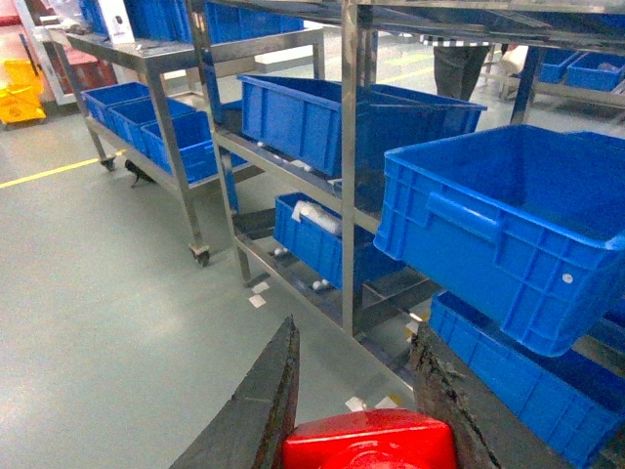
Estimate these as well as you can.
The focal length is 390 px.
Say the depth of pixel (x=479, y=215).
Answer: 0.481 metres.
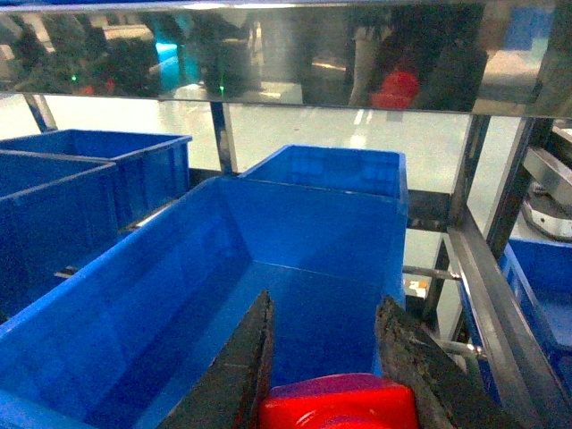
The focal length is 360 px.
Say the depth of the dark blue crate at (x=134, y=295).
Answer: 0.452 metres.
